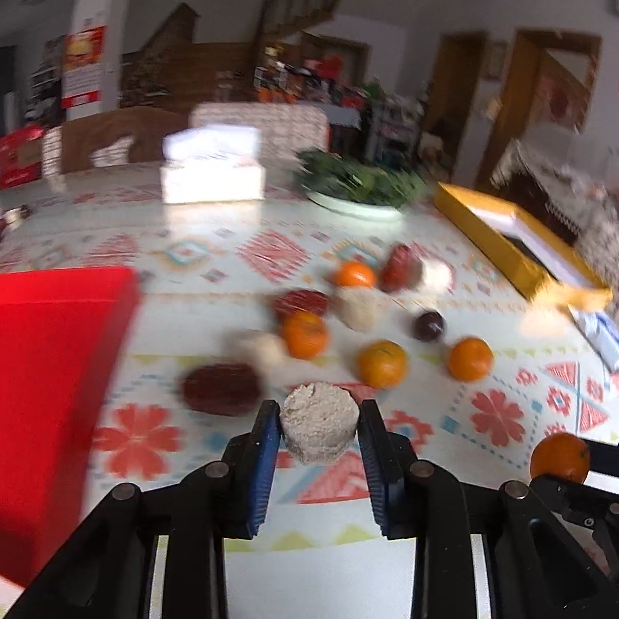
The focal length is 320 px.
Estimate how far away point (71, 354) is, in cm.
18.2
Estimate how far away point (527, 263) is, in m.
0.333
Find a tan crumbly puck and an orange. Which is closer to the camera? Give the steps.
Tan crumbly puck: at (319, 415), depth: about 10.8 cm
Orange: at (382, 361), depth: about 19.5 cm
Compare the depths: 10.8 < 19.5
Answer: tan crumbly puck
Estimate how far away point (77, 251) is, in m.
0.284
